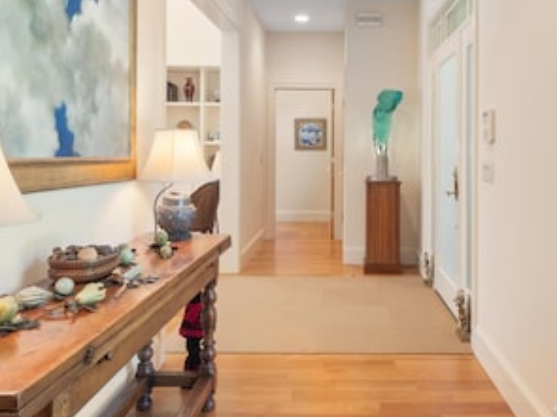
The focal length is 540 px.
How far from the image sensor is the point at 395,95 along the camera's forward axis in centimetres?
507

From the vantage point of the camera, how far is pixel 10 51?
1.57 metres

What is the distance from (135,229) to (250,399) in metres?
0.99

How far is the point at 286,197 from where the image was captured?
29.5 feet

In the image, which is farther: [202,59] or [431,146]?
[202,59]

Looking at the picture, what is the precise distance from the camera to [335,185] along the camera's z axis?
7.45 metres

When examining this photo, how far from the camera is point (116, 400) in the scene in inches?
97.8

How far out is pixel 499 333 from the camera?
2.74 metres

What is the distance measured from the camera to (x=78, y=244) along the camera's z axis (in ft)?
6.82

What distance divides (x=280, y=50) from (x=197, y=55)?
1.21 metres

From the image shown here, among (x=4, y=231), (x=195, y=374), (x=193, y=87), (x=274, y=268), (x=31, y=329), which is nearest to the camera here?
(x=31, y=329)

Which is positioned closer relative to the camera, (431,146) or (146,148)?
(146,148)

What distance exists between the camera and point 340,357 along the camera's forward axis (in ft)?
10.4

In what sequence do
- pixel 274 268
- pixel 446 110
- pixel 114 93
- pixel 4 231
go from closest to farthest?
pixel 4 231
pixel 114 93
pixel 446 110
pixel 274 268

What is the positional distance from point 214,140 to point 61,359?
18.5 feet

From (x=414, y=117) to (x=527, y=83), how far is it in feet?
11.0

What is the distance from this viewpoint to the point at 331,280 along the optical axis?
16.2 ft

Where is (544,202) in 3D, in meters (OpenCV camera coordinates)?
(1.05, -0.03, 2.06)

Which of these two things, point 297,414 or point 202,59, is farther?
point 202,59

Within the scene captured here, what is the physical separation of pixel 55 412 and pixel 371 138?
4742 millimetres

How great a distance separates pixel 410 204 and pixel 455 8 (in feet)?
7.58

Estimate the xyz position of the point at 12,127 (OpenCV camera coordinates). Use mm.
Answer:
(-773, -244, 1602)

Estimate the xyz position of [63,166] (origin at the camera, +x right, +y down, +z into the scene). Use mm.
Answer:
(-728, -150, 1872)
